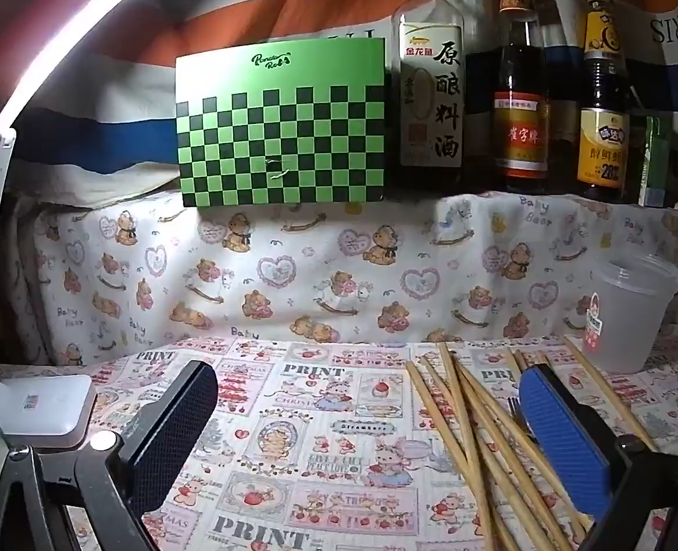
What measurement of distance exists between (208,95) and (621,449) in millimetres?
314

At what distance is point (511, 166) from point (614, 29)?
21.1 centimetres

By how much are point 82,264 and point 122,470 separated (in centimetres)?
38.1

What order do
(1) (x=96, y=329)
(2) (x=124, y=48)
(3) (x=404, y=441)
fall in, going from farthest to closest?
(1) (x=96, y=329), (2) (x=124, y=48), (3) (x=404, y=441)

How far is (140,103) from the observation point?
0.983ft

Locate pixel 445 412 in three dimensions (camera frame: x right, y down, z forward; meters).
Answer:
(0.078, 0.104, 0.247)

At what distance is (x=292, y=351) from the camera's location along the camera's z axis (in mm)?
337

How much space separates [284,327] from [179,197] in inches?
6.46

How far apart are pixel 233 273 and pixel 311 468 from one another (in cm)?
19.4

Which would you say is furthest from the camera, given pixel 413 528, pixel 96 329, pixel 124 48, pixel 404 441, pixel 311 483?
pixel 96 329

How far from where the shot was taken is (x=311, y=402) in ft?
0.874

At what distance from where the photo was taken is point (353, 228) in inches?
12.10

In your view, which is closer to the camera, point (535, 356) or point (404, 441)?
point (404, 441)

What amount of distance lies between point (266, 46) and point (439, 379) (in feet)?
0.996

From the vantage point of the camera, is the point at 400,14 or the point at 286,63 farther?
the point at 400,14

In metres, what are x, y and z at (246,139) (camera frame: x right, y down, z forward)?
(-0.075, -0.106, 0.261)

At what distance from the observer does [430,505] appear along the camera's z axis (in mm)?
170

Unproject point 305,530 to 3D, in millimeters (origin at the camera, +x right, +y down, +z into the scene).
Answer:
(-21, 139, 159)

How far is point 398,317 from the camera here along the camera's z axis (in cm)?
33.8

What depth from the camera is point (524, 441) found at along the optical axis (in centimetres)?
20.4

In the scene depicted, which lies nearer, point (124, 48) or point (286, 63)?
point (286, 63)

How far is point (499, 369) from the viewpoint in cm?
29.2

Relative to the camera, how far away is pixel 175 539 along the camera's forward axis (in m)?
0.143
